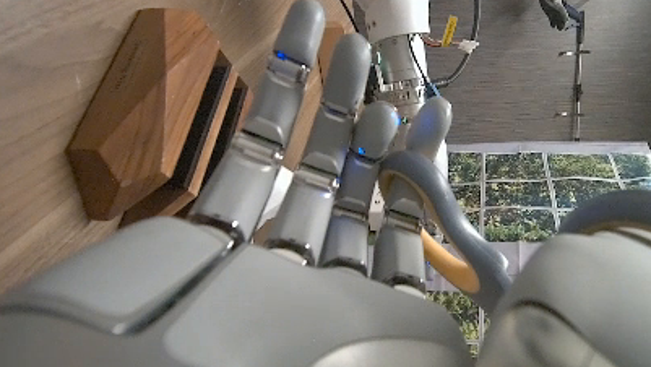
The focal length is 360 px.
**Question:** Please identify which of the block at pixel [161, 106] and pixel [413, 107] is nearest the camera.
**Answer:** the block at pixel [161, 106]

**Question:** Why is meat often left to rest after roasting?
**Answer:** Resting lets the juices settle back through the meat so that fewer run out when it is cut.

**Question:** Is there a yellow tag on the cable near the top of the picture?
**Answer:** Yes, a small yellow tag is attached near the cable at the top.

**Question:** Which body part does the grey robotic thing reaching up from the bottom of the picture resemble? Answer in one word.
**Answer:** Hand

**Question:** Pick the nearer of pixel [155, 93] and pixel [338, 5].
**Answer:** pixel [155, 93]

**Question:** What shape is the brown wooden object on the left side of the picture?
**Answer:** It is an angular, faceted shape with flat sides.

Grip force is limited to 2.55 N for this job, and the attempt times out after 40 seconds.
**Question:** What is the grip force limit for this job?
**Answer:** 2.55 N

